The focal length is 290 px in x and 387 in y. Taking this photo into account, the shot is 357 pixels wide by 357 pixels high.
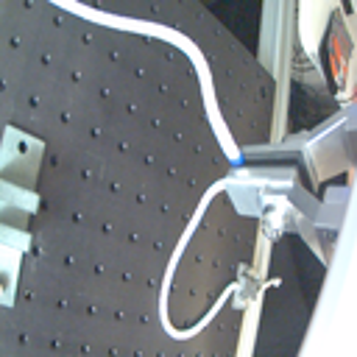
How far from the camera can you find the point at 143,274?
0.793ft

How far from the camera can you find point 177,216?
10.35 inches

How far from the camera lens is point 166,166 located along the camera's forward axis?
0.839 feet

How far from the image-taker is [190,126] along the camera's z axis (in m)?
0.273

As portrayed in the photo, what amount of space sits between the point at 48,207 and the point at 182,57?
0.517 feet

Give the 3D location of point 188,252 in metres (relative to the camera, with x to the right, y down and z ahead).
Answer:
(0.011, 0.052, 0.271)

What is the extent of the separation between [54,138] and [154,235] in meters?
0.104

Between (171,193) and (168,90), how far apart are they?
6.9 cm

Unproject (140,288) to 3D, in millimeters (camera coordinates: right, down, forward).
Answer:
(-30, 70, 240)

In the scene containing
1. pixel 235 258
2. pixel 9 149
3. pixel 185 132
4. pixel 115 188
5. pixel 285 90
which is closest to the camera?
pixel 9 149

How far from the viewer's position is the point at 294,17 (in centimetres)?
43.6

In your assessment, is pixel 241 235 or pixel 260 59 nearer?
pixel 241 235

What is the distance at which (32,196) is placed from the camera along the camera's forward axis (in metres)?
0.162

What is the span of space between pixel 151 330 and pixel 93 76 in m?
0.169

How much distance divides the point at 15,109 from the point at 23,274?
0.281 feet

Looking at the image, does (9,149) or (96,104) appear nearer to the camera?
(9,149)

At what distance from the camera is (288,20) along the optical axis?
40.6cm

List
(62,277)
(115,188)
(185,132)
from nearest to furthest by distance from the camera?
(62,277) → (115,188) → (185,132)

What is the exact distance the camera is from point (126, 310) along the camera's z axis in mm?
231

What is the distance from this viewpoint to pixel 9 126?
17.5 centimetres

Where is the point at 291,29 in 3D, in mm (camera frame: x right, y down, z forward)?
(177, -171, 405)

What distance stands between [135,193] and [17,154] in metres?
0.096

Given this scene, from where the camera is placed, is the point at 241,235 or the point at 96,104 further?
the point at 241,235
